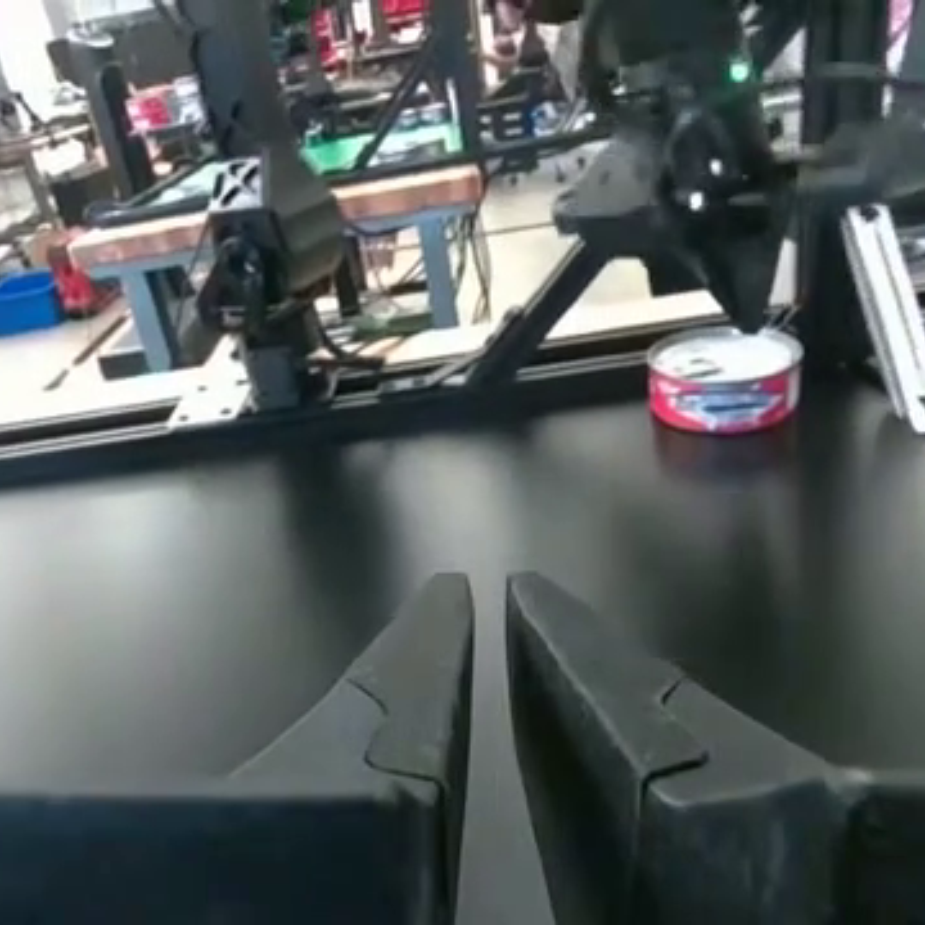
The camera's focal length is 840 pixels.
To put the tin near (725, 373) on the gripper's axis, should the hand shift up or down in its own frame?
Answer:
down
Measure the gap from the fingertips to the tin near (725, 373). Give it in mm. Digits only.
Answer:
394
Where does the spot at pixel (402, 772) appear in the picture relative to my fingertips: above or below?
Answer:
below
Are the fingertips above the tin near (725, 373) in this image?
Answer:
no
